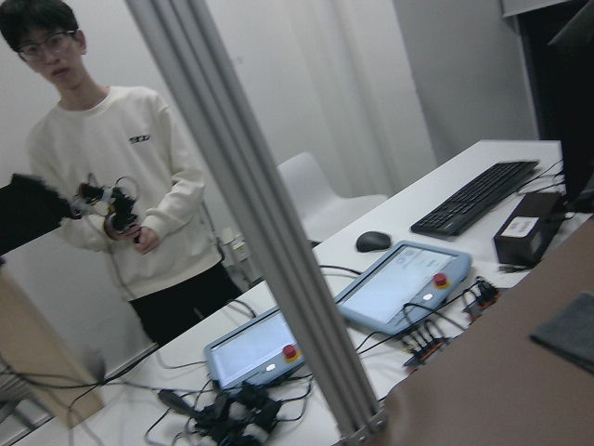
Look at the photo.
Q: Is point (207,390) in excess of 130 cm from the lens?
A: nope
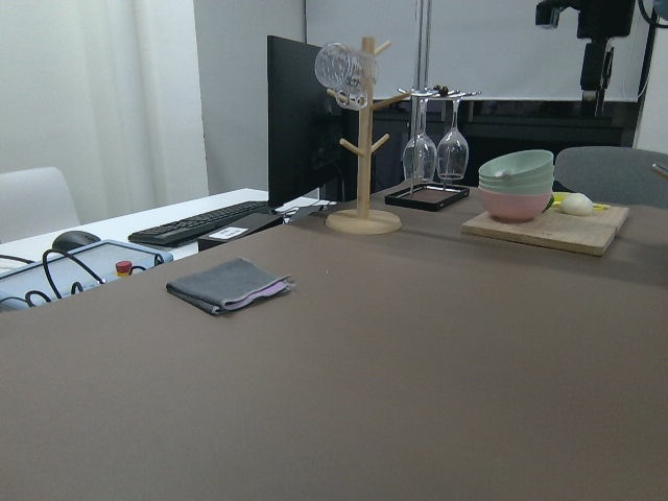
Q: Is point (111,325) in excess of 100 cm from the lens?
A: nope
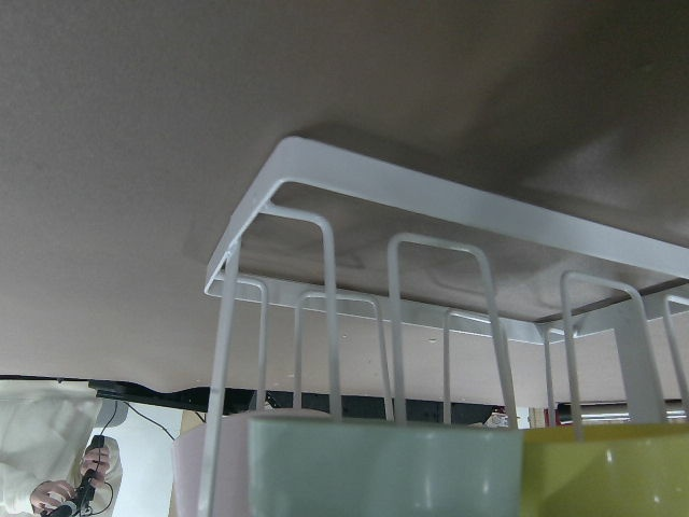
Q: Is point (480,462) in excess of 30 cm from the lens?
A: nope
